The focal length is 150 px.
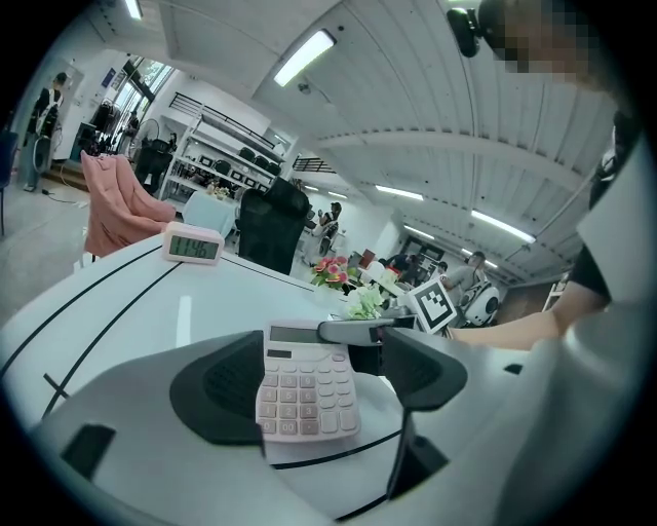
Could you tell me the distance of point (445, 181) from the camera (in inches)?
92.46

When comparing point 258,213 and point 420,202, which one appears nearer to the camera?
point 258,213

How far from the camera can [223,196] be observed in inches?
80.10

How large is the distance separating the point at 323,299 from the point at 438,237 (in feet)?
17.404

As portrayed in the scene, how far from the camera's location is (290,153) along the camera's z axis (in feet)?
9.898

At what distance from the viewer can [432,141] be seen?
5.104ft

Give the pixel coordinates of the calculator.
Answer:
(306, 390)

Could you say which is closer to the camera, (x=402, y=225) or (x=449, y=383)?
(x=449, y=383)

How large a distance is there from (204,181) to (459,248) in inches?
272.56

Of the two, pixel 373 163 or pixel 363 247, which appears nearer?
pixel 373 163

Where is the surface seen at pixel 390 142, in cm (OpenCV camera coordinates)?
(103.7, -188.4, 204.3)

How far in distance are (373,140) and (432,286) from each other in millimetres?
2966

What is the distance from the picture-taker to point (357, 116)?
195.5 cm

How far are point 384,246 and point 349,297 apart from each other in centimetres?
457.6

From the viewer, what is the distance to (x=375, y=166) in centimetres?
328.9

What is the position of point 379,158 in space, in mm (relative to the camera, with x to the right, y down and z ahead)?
(1136, -2150, 2884)

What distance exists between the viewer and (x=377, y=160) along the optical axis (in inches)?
118.12

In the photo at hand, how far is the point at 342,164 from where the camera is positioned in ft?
12.793
